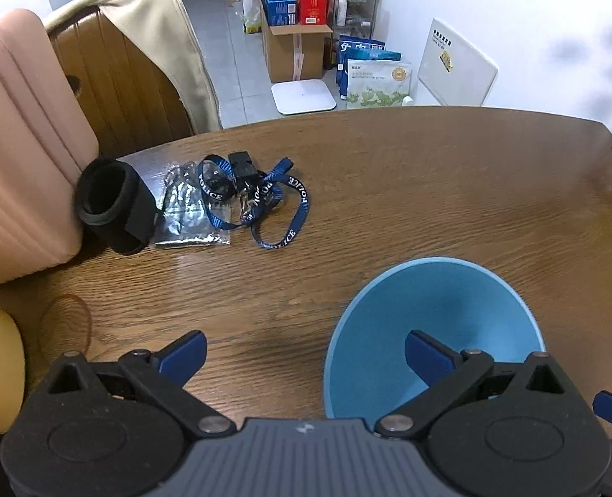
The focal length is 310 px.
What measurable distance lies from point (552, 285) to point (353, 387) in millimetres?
245

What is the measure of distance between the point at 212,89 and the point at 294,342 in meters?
0.390

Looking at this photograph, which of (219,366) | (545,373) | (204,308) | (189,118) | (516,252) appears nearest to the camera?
(545,373)

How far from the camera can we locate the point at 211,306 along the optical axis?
0.236m

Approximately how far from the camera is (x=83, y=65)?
11.42 inches

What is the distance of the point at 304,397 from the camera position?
0.677 ft

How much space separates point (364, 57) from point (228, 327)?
1.519 meters

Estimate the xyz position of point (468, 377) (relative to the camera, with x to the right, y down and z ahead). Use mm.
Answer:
(46, 37, 75)

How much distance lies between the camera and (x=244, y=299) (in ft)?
0.788

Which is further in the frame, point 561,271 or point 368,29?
point 368,29

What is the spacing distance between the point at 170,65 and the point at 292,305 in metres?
0.353

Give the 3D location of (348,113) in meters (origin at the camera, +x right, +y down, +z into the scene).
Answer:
(0.050, -0.162, 0.349)

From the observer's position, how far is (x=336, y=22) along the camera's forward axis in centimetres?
141.7

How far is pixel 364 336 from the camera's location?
183 millimetres

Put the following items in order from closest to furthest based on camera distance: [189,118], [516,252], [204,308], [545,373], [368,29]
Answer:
1. [545,373]
2. [204,308]
3. [516,252]
4. [189,118]
5. [368,29]

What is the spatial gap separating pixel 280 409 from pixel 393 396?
0.265 ft

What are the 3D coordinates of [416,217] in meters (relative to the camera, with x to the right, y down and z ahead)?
(0.104, -0.029, 0.280)

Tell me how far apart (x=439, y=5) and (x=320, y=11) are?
59.0 centimetres

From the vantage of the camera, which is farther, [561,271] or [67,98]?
[561,271]

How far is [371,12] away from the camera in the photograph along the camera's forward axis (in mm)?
1386

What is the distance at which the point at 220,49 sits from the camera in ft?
6.108

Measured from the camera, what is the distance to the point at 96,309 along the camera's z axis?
9.04 inches

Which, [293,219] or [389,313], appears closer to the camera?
[389,313]
